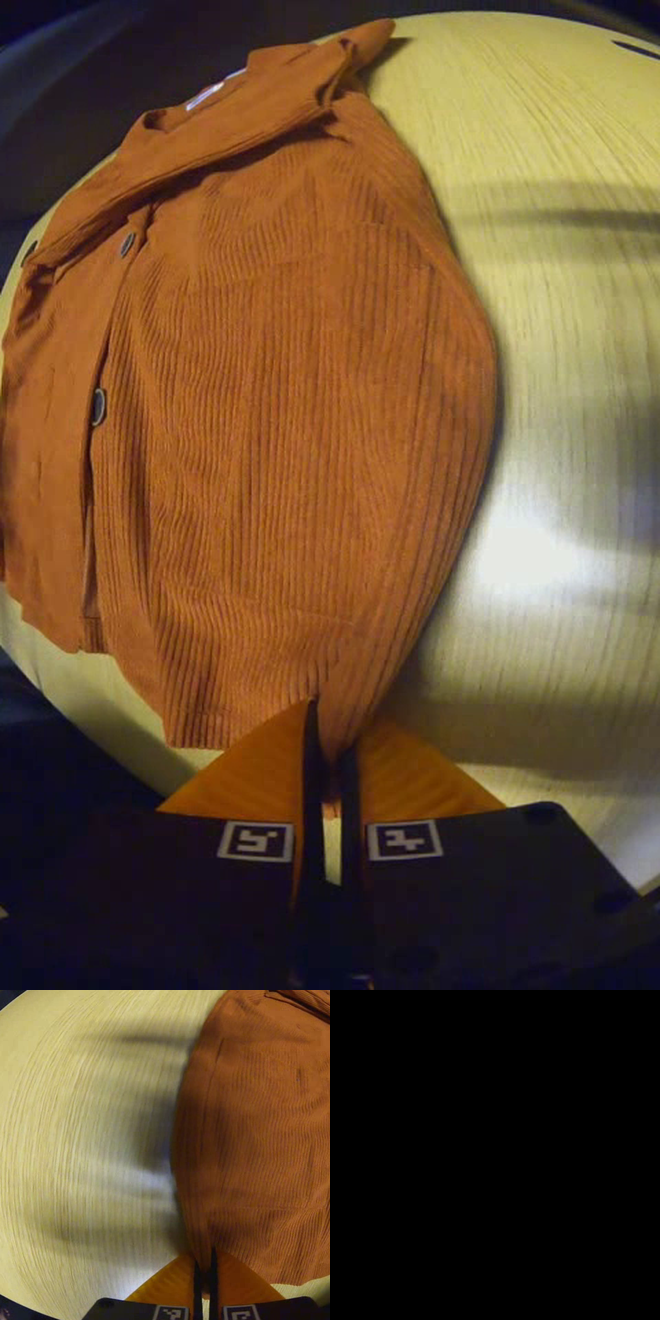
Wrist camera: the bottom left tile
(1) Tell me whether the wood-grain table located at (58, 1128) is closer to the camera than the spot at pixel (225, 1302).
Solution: No
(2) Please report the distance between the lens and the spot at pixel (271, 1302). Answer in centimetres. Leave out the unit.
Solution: 5.3
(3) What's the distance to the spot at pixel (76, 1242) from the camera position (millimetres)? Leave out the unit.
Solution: 122
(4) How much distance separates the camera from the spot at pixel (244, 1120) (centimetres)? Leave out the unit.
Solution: 11.9
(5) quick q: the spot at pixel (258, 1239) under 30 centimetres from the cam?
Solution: Yes
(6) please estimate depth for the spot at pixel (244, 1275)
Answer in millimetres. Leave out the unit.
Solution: 84
